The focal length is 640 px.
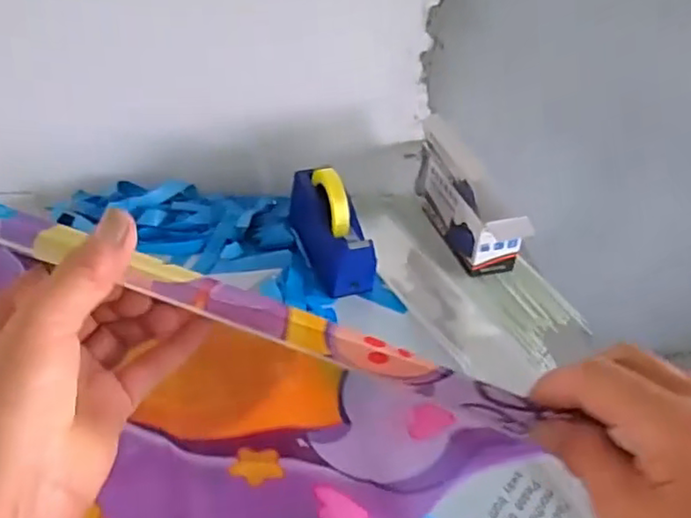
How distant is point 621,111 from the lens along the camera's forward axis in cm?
141.6

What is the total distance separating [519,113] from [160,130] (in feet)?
2.761

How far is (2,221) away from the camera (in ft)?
0.957

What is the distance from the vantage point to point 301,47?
105.3cm

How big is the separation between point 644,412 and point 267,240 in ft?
2.624

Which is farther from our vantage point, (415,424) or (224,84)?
(224,84)

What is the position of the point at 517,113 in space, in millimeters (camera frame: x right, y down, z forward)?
(395, -336, 1510)

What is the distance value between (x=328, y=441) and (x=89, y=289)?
18.3 centimetres

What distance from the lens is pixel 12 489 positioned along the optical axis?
226mm

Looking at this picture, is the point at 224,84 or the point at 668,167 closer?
the point at 224,84

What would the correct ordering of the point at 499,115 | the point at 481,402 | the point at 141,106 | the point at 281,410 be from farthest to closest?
the point at 499,115 → the point at 141,106 → the point at 281,410 → the point at 481,402

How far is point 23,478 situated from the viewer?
228mm

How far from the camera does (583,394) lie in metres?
0.281

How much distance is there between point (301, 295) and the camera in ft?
3.017

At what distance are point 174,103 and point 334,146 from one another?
27.7 cm

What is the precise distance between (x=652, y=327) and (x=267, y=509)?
1.366 meters

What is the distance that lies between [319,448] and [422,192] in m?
0.821

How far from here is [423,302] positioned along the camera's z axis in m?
1.100

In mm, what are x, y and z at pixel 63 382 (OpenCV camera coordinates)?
(-113, 49, 252)

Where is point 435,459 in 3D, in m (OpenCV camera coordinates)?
(0.055, 0.124, 0.394)

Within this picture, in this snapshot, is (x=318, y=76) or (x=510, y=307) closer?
(x=510, y=307)

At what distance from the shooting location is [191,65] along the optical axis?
104.3cm

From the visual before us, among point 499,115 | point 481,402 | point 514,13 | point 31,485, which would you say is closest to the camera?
point 31,485
